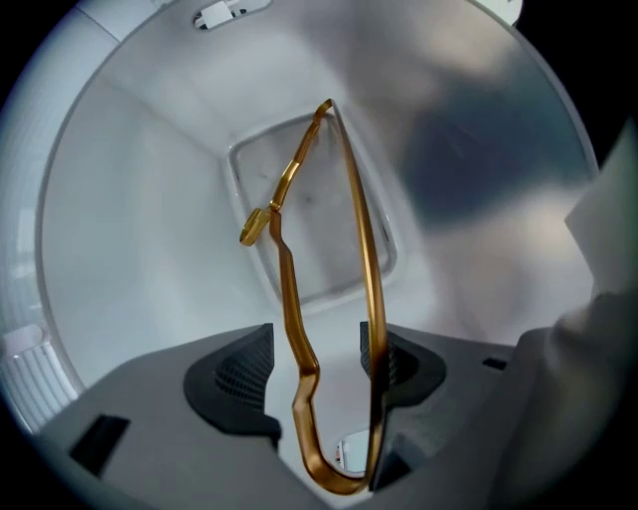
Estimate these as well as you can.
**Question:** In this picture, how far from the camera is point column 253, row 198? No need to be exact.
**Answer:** 24 cm or so.

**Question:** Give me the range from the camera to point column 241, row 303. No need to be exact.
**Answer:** About 24 cm from the camera.

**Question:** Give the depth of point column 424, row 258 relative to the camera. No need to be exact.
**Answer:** It's roughly 23 cm from the lens.

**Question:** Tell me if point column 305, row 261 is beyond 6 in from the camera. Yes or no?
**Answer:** Yes

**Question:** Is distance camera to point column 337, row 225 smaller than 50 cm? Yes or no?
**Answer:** Yes

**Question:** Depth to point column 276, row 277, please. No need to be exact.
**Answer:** It's 24 cm away.

